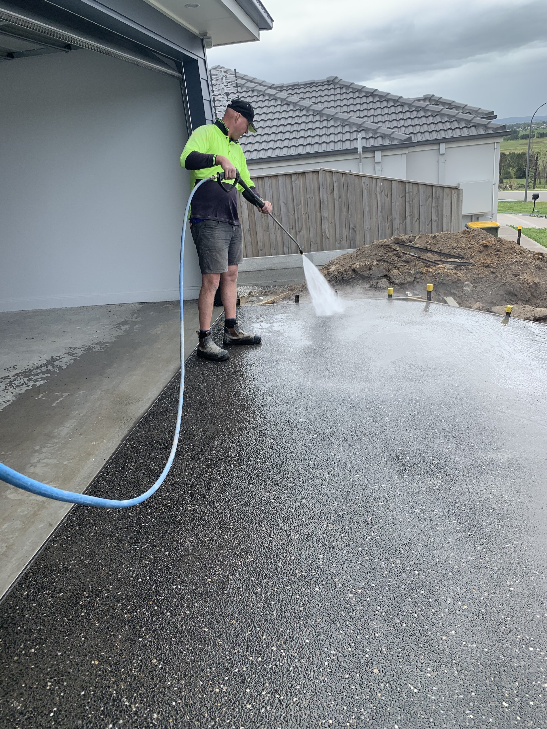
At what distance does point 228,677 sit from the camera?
1434mm

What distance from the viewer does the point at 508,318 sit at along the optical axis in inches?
181

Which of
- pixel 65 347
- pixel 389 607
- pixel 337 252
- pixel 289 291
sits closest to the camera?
pixel 389 607

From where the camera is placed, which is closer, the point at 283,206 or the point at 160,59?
the point at 160,59

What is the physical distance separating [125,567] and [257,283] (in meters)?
6.12

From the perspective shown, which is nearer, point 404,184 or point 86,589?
point 86,589

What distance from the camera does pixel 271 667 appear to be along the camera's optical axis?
1.45m

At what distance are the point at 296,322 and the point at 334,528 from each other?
10.6ft

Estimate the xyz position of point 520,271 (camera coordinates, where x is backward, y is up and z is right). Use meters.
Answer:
(-5.59, 1.08, 2.87)

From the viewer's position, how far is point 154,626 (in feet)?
5.35

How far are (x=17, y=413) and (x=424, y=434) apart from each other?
266 centimetres

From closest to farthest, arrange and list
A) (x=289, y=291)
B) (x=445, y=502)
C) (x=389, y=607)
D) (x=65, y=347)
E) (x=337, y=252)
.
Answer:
1. (x=389, y=607)
2. (x=445, y=502)
3. (x=65, y=347)
4. (x=289, y=291)
5. (x=337, y=252)

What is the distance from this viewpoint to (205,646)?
1539 mm

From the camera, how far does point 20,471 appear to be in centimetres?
259

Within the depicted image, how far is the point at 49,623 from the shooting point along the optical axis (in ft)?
5.49

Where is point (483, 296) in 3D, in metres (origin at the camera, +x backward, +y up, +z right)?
(-5.51, 0.78, 2.40)

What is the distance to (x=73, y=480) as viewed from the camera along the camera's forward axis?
2.51 m

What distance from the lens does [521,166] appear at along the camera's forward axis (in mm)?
46531

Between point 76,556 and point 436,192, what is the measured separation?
7.35 m

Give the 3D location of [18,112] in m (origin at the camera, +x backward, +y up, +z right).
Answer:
(-5.48, 2.87, -2.90)

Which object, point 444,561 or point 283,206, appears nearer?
point 444,561

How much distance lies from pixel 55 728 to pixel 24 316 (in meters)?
5.48

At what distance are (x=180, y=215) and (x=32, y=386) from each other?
113 inches
